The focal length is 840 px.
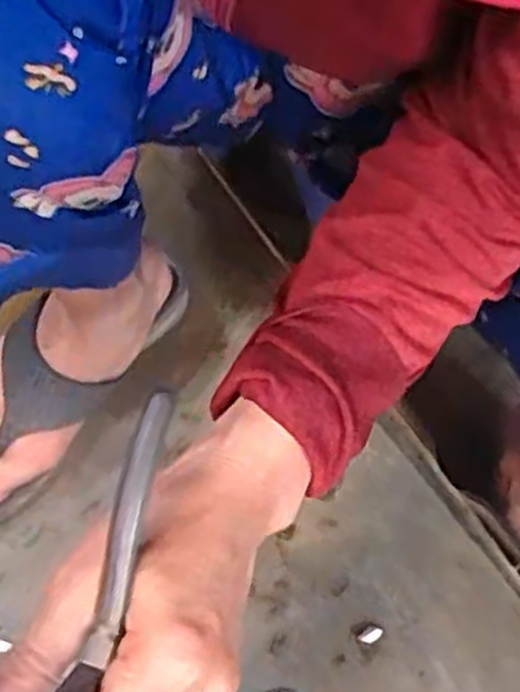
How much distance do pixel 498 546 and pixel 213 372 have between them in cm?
23.9

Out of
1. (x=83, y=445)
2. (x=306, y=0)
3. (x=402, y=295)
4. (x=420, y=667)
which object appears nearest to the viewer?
(x=306, y=0)

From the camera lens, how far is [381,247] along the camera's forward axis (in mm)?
345

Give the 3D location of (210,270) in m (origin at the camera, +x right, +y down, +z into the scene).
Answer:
(-0.038, -0.055, 0.659)

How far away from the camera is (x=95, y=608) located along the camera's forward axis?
25.7cm

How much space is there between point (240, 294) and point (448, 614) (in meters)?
0.279

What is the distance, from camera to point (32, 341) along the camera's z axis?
22.36 inches

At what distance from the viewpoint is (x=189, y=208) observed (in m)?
0.676

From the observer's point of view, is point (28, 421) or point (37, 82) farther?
point (28, 421)

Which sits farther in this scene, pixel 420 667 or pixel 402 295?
pixel 420 667

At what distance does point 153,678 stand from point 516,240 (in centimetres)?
22.5

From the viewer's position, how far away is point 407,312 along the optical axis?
13.27 inches

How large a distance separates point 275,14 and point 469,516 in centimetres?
38.4

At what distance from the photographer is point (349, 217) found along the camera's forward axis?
0.363 metres

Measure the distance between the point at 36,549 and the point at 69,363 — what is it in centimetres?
13.1

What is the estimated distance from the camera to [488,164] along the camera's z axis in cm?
34.2

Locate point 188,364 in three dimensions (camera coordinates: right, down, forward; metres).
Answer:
(-0.053, 0.016, 0.625)

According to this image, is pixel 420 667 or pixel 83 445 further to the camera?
pixel 83 445

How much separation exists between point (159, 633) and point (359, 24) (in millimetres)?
197

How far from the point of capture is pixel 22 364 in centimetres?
56.4

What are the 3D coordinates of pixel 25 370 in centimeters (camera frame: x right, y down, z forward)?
(-15.7, 1.8, 56.3)

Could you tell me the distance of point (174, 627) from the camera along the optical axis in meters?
0.246

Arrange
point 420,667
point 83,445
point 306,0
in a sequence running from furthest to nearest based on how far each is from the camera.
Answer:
point 83,445
point 420,667
point 306,0
